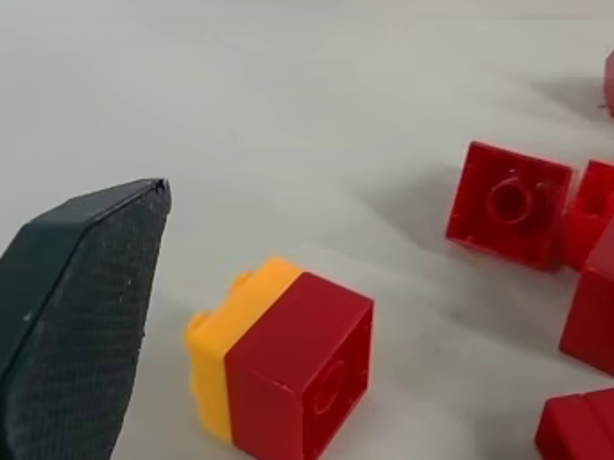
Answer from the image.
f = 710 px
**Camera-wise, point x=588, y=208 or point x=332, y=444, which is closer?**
point x=332, y=444

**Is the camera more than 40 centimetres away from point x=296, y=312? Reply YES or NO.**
NO

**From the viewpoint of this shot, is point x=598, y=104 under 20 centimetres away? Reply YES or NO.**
NO

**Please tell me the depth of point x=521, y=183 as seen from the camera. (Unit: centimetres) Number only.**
22.0

